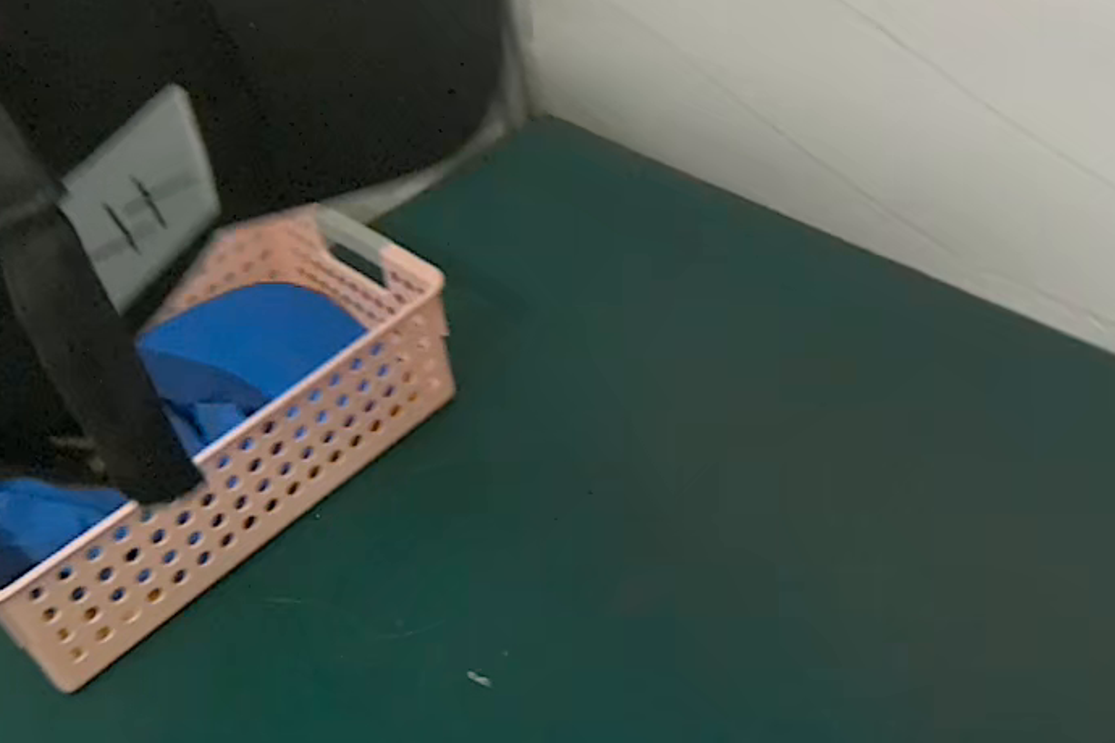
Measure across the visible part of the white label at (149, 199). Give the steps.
Physical size ≈ 2.9 cm
Edges: (104, 143), (191, 249)
Size in pixels = sqrt((191 - 104)^2 + (249 - 143)^2) = 137 px
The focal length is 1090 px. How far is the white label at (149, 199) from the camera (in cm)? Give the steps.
Depth = focal length * physical size / size in pixels = 1090 * 2.9 / 137 = 23.1 cm
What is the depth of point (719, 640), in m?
0.542
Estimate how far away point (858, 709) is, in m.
0.502
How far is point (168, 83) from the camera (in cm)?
24.5
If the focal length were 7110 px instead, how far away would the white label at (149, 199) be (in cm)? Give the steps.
Depth = focal length * physical size / size in pixels = 7110 * 2.9 / 137 = 150.5 cm
